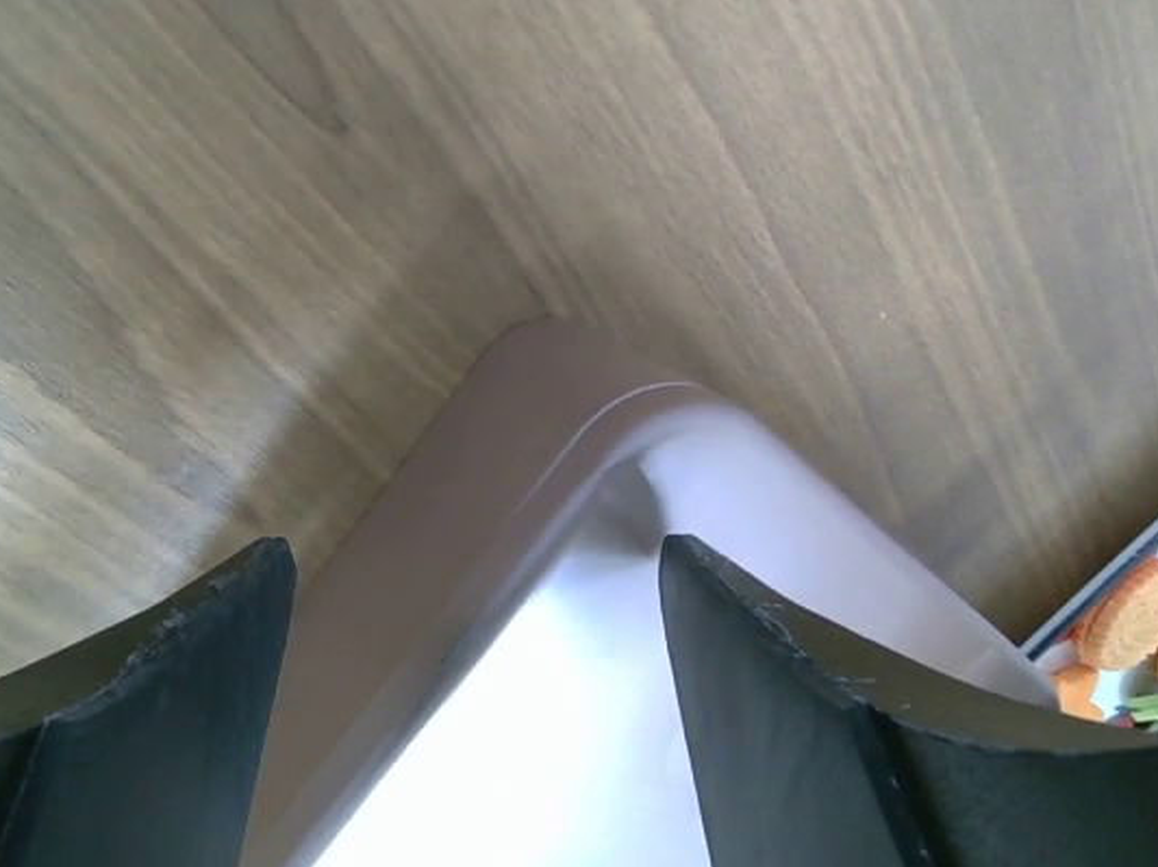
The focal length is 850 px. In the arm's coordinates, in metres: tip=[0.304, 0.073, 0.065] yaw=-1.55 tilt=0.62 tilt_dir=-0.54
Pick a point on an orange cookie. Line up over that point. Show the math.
Orange cookie: at (1119, 633)
Spot straight below the gripper: (457, 537)
Gap right in the image: about 0.276 m
Gap up in the image: about -0.110 m
Image right, in the arm's axes = (cos(yaw), sin(yaw)) = (cos(-1.55), sin(-1.55)) = (0.021, -1.000)
Image up, in the arm's axes = (-sin(yaw), cos(yaw)) = (1.000, 0.021)
Move = gap right * image right + gap up * image up = 0.276 * (0.021, -1.000) + (-0.110) * (1.000, 0.021) = (-0.104, -0.278) m
Target = tip + move = (0.304, 0.073) + (-0.104, -0.278) = (0.200, -0.205) m
Length of the move = sqrt((-0.104)^2 + (-0.278)^2) = 0.297 m
Already lined up (within 0.02 m)? 0.297 >= 0.02, so no
